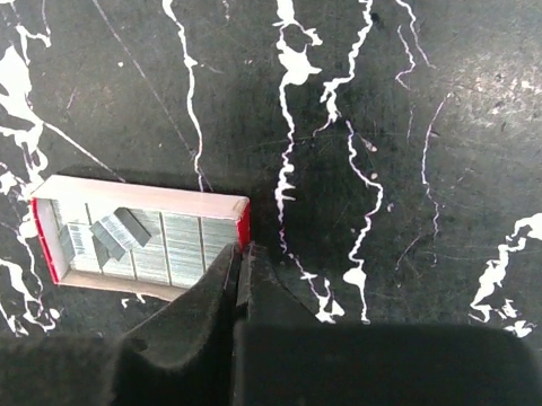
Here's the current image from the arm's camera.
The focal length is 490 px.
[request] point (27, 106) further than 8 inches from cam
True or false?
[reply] false
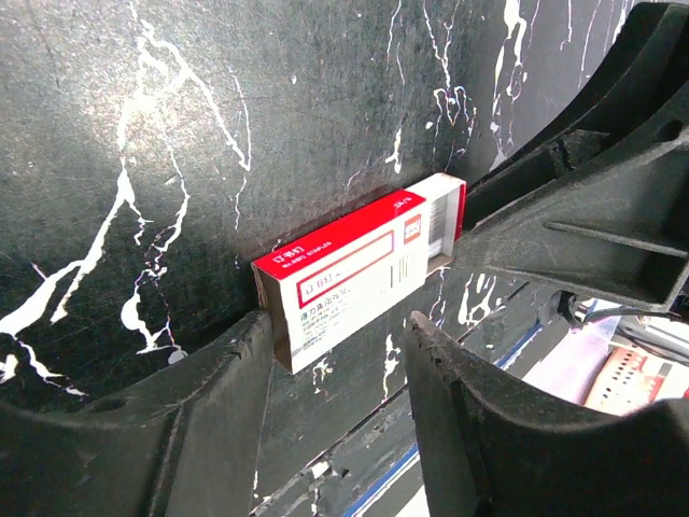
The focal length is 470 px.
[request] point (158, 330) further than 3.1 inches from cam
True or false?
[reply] true
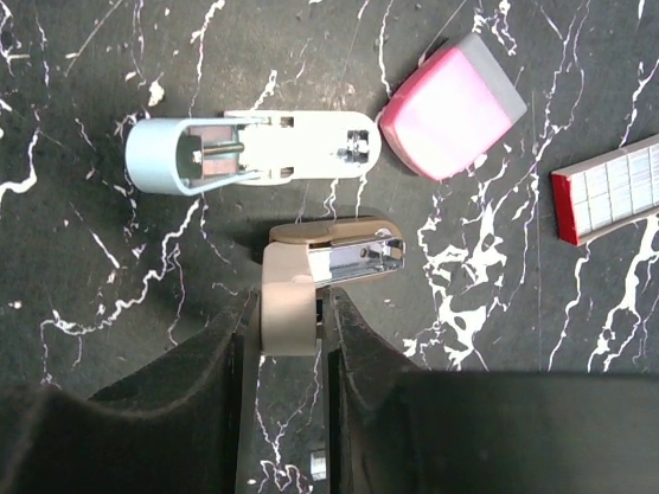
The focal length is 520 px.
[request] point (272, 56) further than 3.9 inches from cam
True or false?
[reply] true
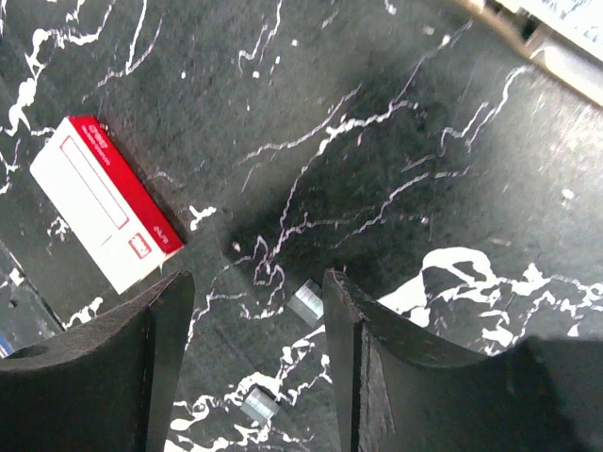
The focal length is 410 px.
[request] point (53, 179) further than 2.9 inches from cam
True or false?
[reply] true
